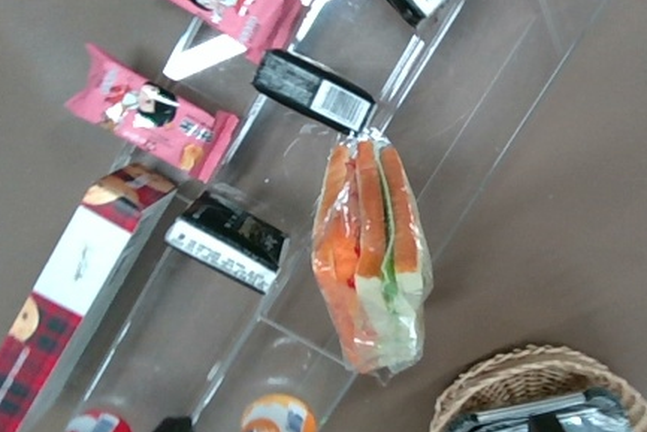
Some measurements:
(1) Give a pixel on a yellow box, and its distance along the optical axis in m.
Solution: The camera can't see the yellow box from here.
